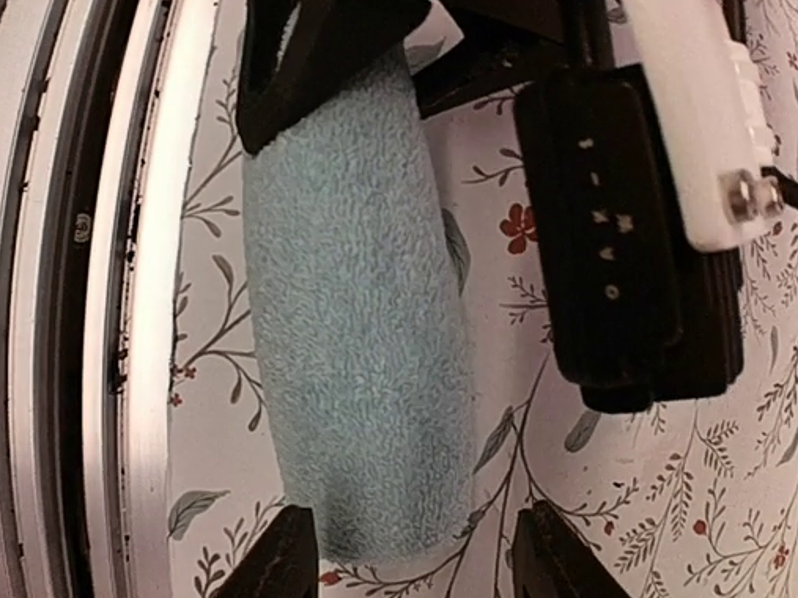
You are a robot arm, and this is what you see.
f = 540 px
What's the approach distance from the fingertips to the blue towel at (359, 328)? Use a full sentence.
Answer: The blue towel at (359, 328) lies ahead of the gripper tips, along the gripper axis, by 41 millimetres.
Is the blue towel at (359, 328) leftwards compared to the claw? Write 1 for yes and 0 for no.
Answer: 1
